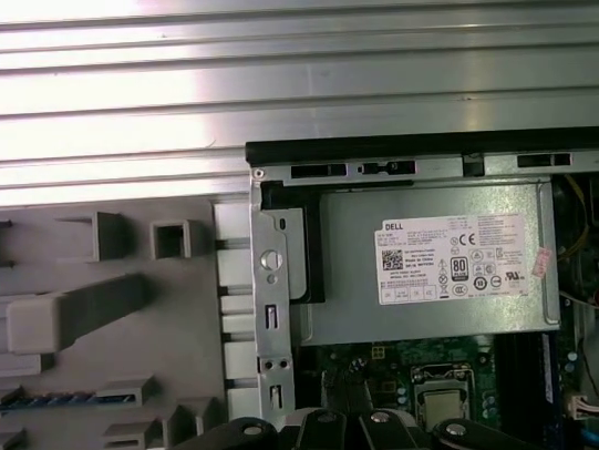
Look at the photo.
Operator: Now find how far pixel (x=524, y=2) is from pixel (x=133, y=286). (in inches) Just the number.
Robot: 16.5
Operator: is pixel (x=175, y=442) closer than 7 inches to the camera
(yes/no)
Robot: No
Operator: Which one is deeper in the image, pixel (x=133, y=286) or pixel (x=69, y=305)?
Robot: pixel (x=133, y=286)
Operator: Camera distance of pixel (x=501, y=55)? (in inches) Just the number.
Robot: 14.9
